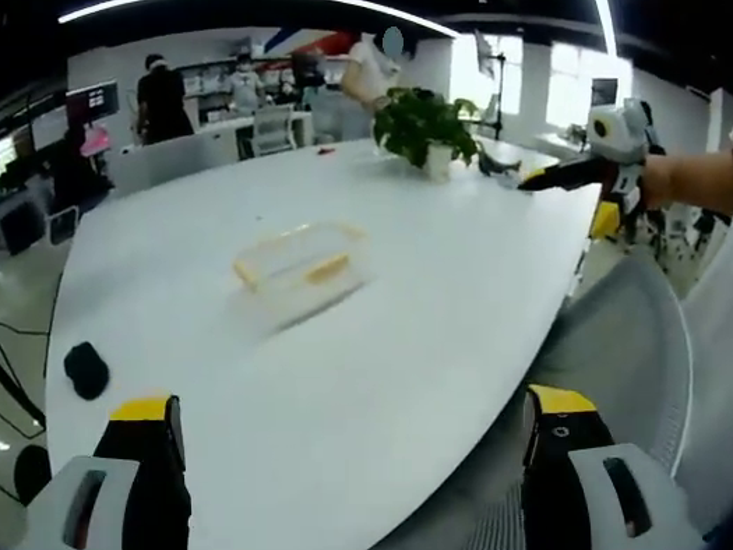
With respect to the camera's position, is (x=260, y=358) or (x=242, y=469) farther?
(x=260, y=358)

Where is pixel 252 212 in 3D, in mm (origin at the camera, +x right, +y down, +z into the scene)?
(-272, -147, 659)

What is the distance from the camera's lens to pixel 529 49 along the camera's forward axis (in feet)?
12.23

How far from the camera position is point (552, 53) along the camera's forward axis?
3.49m

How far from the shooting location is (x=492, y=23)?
3.85 metres

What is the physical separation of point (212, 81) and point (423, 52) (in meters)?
4.44

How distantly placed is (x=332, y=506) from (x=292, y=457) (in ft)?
0.20

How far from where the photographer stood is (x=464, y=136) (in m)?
0.81

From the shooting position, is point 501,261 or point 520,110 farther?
point 520,110

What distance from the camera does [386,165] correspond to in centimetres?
103.2

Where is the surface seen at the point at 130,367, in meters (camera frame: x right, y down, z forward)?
(-0.301, 0.126, 0.278)

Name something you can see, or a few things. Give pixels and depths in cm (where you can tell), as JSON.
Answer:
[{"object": "container", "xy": [300, 263]}, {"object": "worktop", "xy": [359, 370], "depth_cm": 32.0}, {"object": "plant", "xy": [422, 129], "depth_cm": 78.7}]

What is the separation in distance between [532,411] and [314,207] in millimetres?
660

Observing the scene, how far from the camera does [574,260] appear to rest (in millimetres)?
528

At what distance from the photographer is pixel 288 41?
4163 millimetres

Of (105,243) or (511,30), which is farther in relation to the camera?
(511,30)

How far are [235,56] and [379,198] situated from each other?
5176 mm

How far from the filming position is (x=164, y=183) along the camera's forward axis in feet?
3.02
